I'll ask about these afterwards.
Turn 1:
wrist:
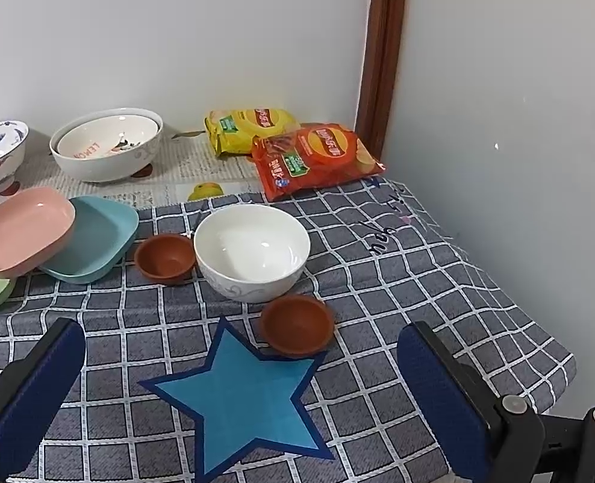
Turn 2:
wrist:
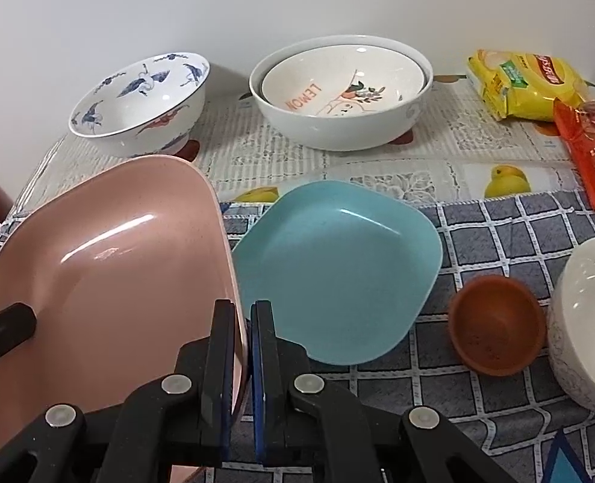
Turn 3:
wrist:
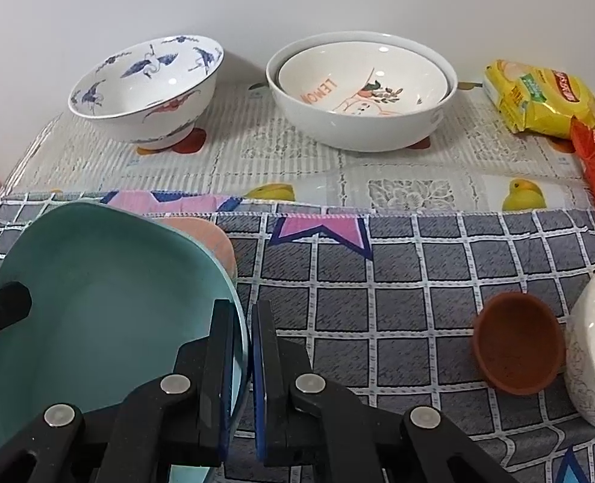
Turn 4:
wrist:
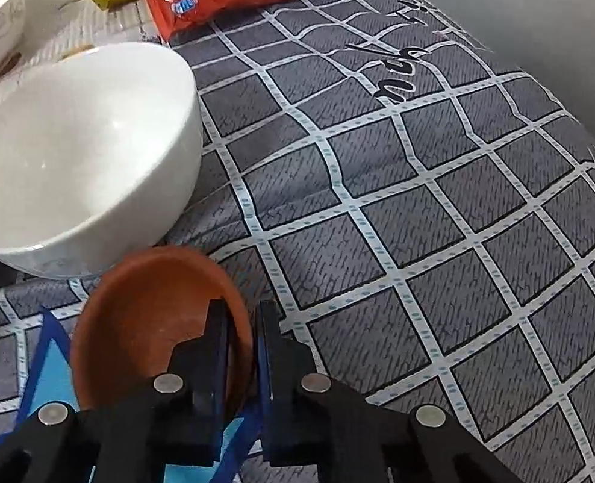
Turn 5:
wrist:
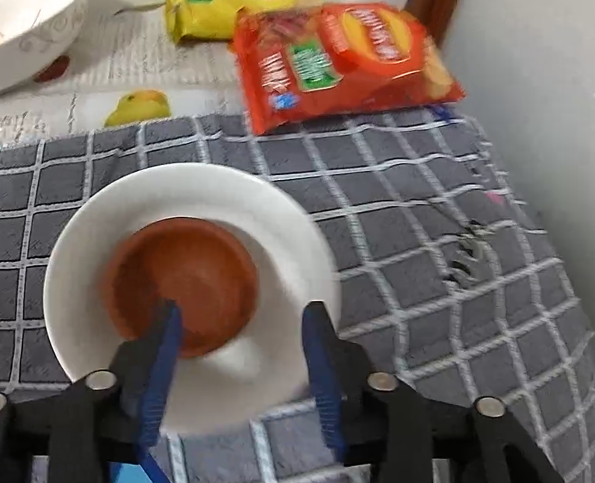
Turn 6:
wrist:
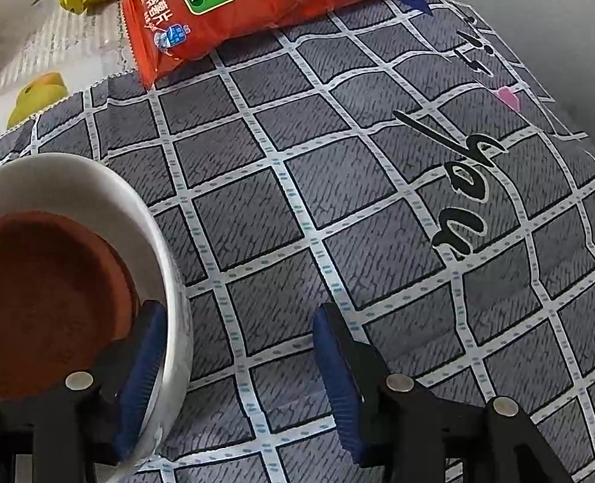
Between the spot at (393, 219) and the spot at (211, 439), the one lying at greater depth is the spot at (393, 219).
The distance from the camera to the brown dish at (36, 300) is 10.8 cm.
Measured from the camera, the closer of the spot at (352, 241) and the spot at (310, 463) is the spot at (310, 463).
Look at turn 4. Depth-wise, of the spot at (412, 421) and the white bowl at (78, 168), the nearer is the spot at (412, 421).
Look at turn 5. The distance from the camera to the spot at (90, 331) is 13.4 cm.
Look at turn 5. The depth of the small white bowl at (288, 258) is 17.0 cm.
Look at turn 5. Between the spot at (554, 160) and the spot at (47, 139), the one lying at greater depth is the spot at (554, 160).
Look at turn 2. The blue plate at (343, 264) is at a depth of 28.8 cm.
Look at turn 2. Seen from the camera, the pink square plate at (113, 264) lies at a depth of 16.5 cm.
